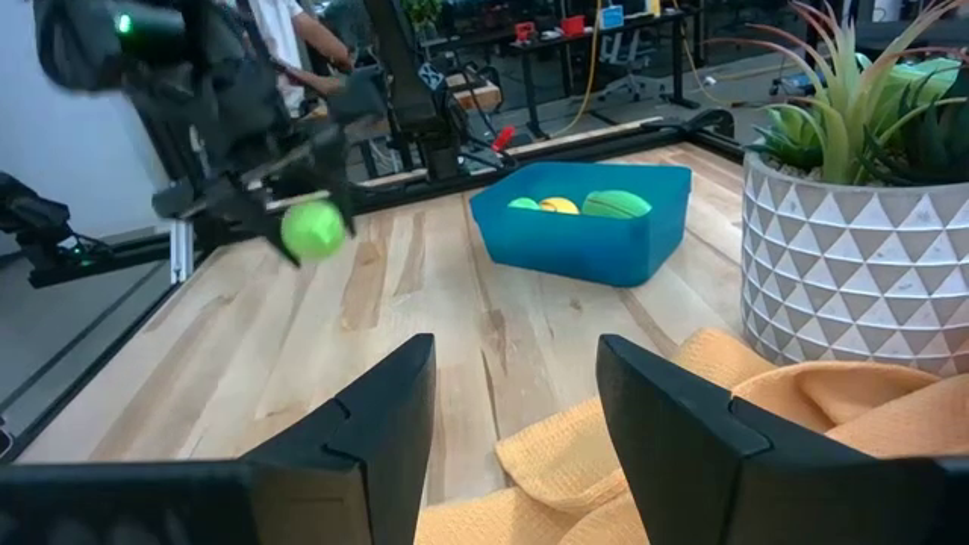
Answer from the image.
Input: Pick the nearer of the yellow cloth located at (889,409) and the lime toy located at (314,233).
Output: Out of the yellow cloth located at (889,409) and the lime toy located at (314,233), closest to the camera is the yellow cloth.
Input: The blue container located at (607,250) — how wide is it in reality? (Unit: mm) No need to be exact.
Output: The real width of the blue container located at (607,250) is roughly 192 millimetres.
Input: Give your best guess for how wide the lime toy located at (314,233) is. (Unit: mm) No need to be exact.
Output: The lime toy located at (314,233) has a width of 46 millimetres.
